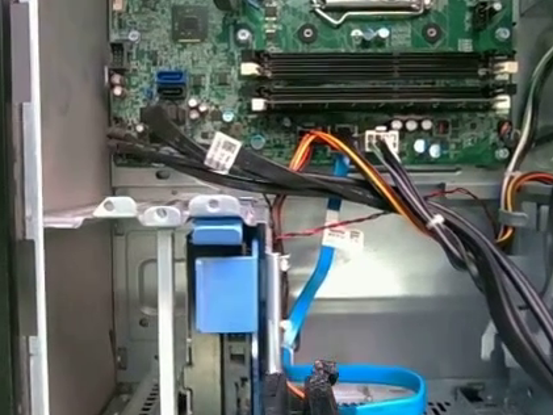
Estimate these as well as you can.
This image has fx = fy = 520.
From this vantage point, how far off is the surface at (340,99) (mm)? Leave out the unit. 300
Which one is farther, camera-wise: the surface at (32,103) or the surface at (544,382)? surface at (544,382)
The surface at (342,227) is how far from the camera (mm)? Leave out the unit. 282
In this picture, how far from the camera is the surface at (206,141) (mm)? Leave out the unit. 311
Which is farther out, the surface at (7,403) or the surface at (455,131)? surface at (455,131)
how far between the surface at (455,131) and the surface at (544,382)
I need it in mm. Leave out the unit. 154
